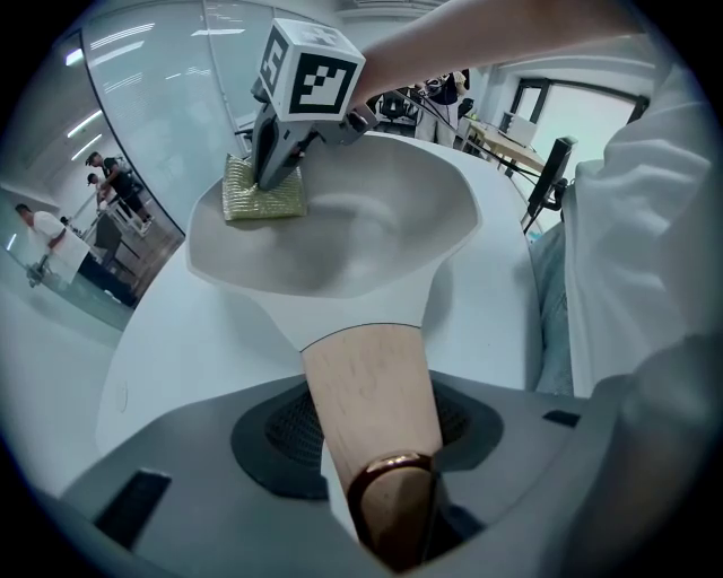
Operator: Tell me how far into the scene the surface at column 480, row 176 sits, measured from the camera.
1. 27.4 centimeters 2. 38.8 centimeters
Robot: 2
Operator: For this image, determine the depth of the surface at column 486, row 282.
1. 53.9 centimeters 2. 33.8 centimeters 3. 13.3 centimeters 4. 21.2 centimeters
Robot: 4
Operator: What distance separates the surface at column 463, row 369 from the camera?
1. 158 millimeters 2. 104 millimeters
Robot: 1
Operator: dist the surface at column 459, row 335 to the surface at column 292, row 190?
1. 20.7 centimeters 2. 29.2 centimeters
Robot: 2
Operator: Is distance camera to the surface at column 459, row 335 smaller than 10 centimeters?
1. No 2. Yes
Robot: 1
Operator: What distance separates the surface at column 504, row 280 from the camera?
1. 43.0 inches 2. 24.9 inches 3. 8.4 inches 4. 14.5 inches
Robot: 3
